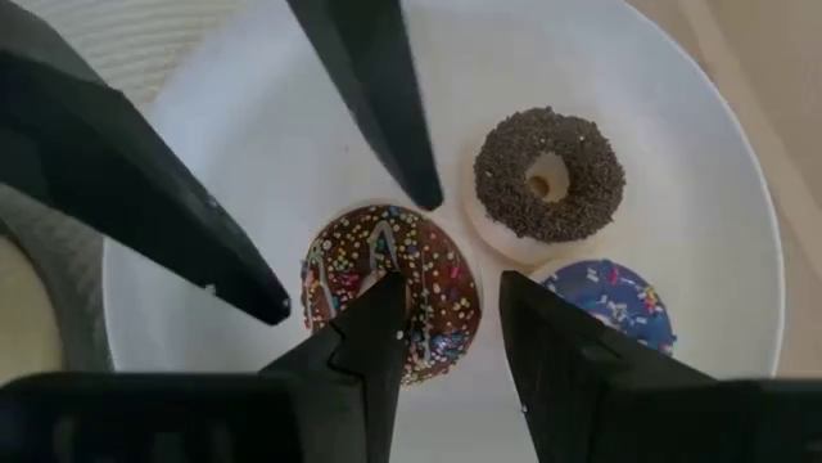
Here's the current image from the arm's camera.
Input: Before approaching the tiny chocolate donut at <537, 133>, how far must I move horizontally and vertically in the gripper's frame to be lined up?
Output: Go 0.027 m right and 0.039 m up.
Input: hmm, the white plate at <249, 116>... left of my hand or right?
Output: Left, I think.
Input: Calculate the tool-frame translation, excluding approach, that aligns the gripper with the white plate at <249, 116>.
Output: It's 0.062 m left and 0.043 m up.
